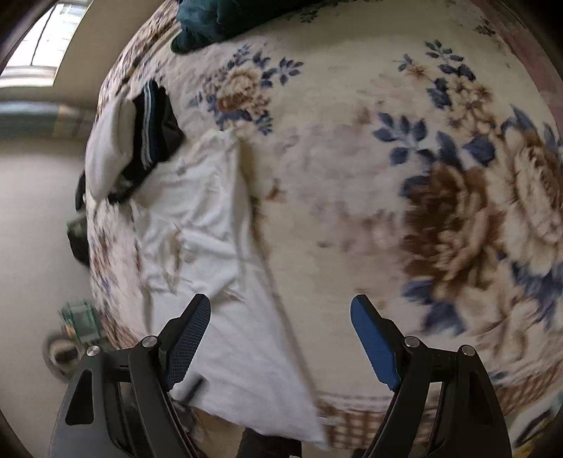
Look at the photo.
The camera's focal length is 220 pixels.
<question>For point x=335, y=316 and the floral bedspread at x=422, y=175, whose distance to the camera is larger?
A. point x=335, y=316
B. the floral bedspread at x=422, y=175</question>
<answer>A</answer>
<question>For this image, determine the depth of point x=323, y=136.
A. 264mm
B. 548mm</question>
<answer>A</answer>
<question>Work out which of point x=397, y=350 and point x=366, y=400 is closer to the camera.
A. point x=366, y=400
B. point x=397, y=350</question>
<answer>B</answer>
<question>Give the depth of point x=401, y=303 relative to the camera.
A. 35mm
B. 65mm
C. 231mm
D. 123mm</question>
<answer>C</answer>
